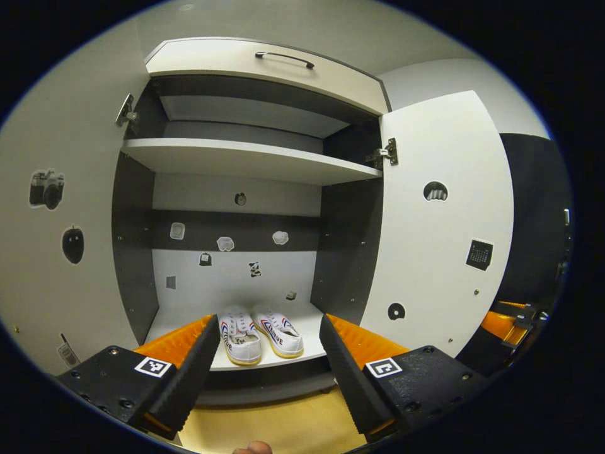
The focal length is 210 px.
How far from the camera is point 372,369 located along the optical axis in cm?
6.6

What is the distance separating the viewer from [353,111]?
0.384m

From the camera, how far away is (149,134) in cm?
29.2

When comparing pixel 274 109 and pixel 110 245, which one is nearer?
pixel 110 245

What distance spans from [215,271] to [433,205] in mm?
548

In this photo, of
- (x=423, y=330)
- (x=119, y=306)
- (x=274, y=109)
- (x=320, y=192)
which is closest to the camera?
(x=119, y=306)

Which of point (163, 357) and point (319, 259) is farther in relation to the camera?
point (319, 259)

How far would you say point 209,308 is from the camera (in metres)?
0.508

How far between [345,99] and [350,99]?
0.042ft

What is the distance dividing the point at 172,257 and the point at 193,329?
44.7cm

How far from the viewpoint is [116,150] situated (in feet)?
0.539

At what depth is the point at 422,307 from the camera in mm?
288

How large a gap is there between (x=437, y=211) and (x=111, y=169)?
1.616 ft

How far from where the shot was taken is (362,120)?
1.409 feet

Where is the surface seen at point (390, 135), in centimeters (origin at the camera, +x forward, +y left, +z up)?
(36.9, -20.0, 22.4)

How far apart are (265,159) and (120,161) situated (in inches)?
10.01

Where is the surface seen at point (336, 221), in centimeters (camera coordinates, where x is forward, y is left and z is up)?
(55.6, -9.4, 1.7)

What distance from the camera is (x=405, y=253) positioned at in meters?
0.343

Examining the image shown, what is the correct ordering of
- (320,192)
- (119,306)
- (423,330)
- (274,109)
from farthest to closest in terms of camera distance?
(320,192) > (274,109) > (423,330) > (119,306)

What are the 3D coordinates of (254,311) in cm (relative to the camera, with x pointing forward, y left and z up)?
(48.4, 12.2, -25.6)

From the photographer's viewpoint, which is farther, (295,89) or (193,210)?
(193,210)

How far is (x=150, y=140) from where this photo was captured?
8.33 inches

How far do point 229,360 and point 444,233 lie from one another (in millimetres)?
476
